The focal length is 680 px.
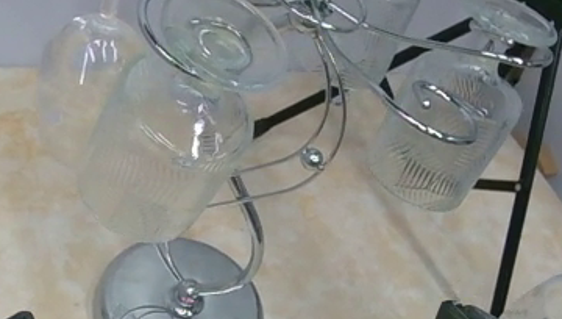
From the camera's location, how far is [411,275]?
2.329 feet

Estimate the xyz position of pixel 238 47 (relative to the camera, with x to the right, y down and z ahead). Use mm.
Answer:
(-18, -46, 288)

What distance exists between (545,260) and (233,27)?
0.638 meters

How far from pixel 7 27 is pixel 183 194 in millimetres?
468

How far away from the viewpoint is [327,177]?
773 millimetres

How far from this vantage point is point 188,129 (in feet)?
0.977

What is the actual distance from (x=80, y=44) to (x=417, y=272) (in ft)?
1.500

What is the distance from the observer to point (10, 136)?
65.4 centimetres

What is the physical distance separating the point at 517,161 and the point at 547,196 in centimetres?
6.4

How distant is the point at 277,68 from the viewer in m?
0.289

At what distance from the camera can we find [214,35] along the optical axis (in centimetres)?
28.6

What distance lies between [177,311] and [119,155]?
0.272 m

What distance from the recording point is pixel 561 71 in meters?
0.994

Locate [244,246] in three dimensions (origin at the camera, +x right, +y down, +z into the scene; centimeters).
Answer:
(-3.7, 8.6, 65.9)

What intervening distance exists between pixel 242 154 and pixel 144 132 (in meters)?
0.049

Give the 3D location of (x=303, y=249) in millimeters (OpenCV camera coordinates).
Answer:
(22, 92, 684)

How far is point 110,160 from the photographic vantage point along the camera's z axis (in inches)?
12.49

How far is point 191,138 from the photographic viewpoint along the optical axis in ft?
0.981
